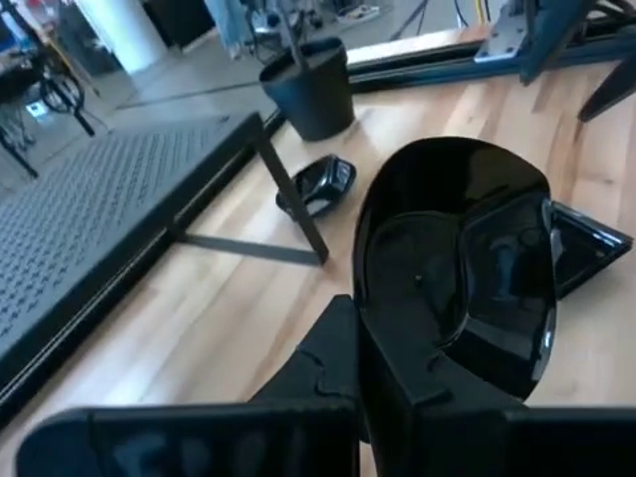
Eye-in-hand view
Operator: How far does the camera sit from the spot at pixel (414, 126)?
Robot: 51.1 centimeters.
Operator: Depth estimate for the spot at pixel (394, 427), please.
Robot: 7.2 centimeters.
Operator: Which is nearer to us in this shot, the spot at pixel (475, 323) or the spot at pixel (180, 125)?
Robot: The spot at pixel (475, 323).
Operator: Between the spot at pixel (394, 427) and the spot at pixel (215, 253), how far is it?
Robot: 42.6 centimeters.
Operator: Note to self: check how much farther the spot at pixel (166, 44) is from the camera than the spot at pixel (215, 253).
Robot: 470.8 centimeters.
Operator: Quick one: depth of the spot at pixel (52, 404)?
Robot: 39.8 centimeters.
